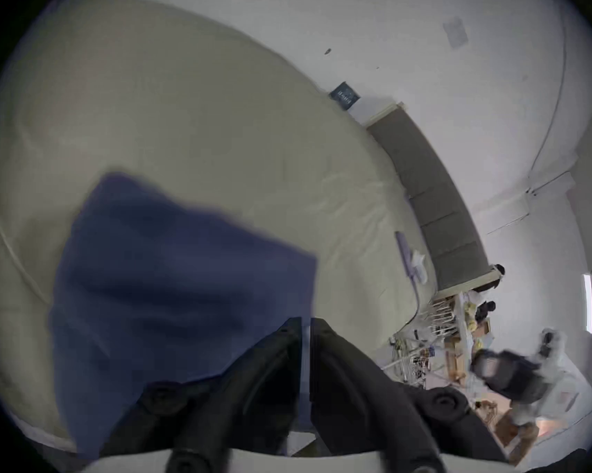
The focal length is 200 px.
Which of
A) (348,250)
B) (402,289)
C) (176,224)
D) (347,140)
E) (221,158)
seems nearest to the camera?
(176,224)

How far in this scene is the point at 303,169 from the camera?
32.6 cm

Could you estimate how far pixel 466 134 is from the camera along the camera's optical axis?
123.8 cm

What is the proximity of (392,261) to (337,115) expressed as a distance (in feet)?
2.06

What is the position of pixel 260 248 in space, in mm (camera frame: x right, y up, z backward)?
(-36, -12, -201)

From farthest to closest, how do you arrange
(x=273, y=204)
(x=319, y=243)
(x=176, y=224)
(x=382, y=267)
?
(x=382, y=267), (x=319, y=243), (x=273, y=204), (x=176, y=224)

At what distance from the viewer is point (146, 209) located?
0.424ft

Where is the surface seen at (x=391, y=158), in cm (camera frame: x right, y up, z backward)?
(54.9, 45.9, -99.4)

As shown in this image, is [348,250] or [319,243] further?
[348,250]

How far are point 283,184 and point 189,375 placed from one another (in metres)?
0.25

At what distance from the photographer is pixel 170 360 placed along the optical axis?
99 millimetres

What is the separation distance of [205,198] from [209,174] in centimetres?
3.0

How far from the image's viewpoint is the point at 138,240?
4.60 inches

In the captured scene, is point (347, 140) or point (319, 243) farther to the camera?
point (347, 140)

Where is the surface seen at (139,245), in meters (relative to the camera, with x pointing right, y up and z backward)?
(-0.115, -0.007, -0.116)

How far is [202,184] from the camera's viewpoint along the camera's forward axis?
0.18m

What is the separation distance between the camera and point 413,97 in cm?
98.4

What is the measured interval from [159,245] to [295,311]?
145 mm

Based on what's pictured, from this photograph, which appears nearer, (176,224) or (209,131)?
(176,224)

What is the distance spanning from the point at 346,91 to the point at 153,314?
133.4 centimetres

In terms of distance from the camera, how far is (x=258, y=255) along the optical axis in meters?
0.20

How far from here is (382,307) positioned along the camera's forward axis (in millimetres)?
357

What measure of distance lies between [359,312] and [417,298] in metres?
0.41
